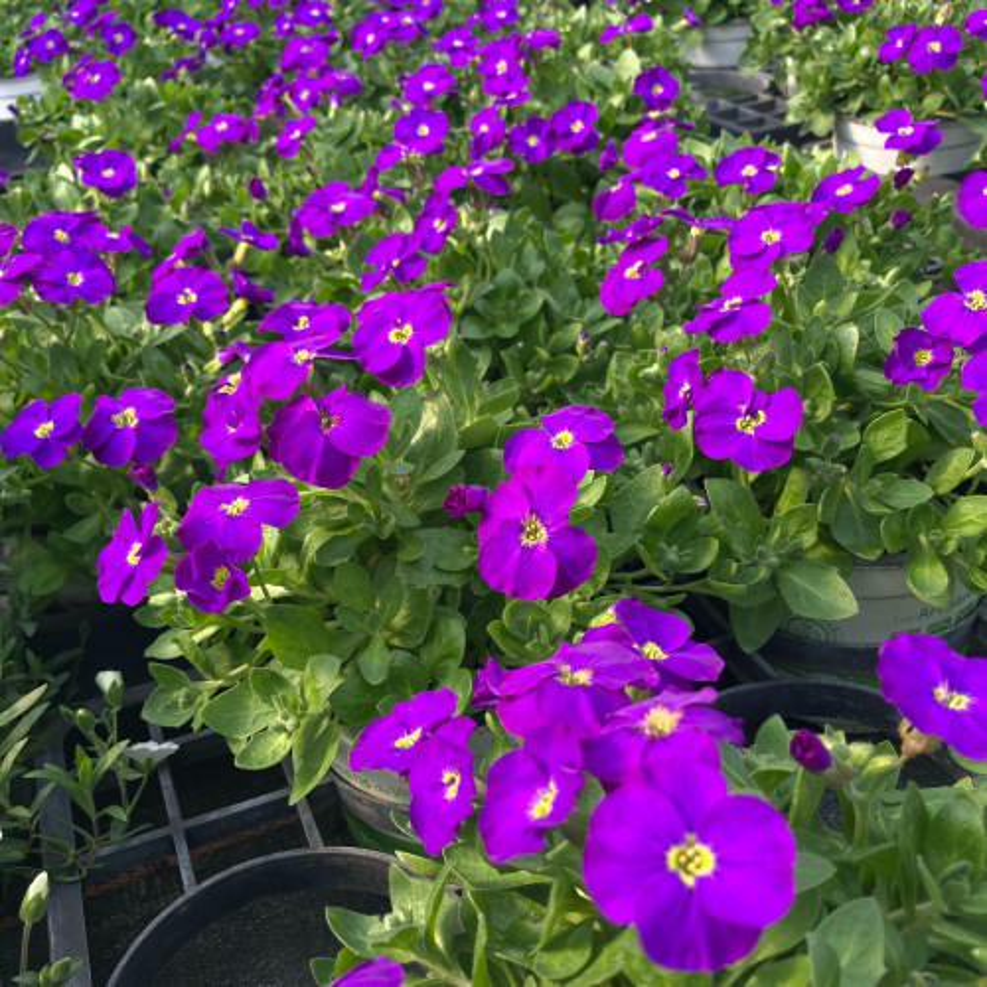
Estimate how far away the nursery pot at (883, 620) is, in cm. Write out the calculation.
Edge pixels: (766, 659), (967, 587)
Actual size ≈ 6.2 cm
Apparent size = √((967 - 766)² + (659 - 587)²) = 214 px
Focal length ≈ 1150 px
Distance = focal length · actual size / apparent size = 1150 · 6.2 / 214 = 33.3 cm
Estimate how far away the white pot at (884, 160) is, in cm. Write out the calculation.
Edge pixels: (831, 142), (979, 148)
Actual size ≈ 7.5 cm
Apparent size = √((979 - 831)² + (148 - 142)²) = 148 px
Distance = focal length · actual size / apparent size = 1150 · 7.5 / 148 = 58.3 cm
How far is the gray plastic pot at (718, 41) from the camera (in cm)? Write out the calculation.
Edge pixels: (687, 51), (744, 51)
Actual size ≈ 4.3 cm
Apparent size = 744 - 687 = 57 px
Distance = focal length · actual size / apparent size = 1150 · 4.3 / 57 = 86.8 cm
